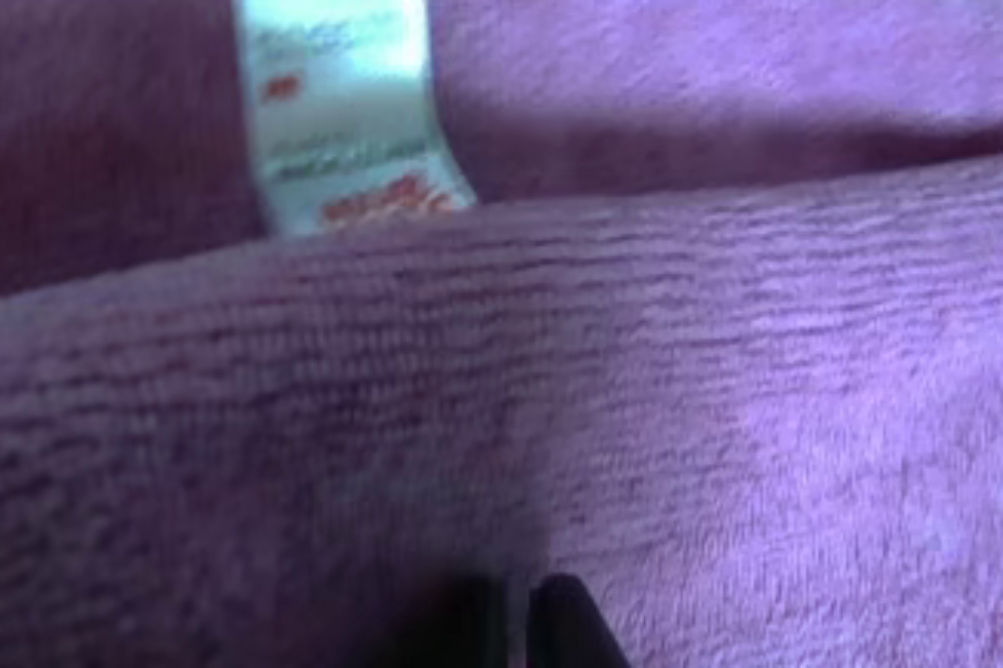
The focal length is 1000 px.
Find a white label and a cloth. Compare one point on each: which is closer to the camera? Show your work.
White label: at (349, 146), depth ≈ 10.4 cm
Cloth: at (983, 441), depth ≈ 12.5 cm
Depths: 10.4 < 12.5
Answer: white label
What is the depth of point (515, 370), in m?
0.092
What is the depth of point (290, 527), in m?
0.083
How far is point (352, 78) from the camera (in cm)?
10.4
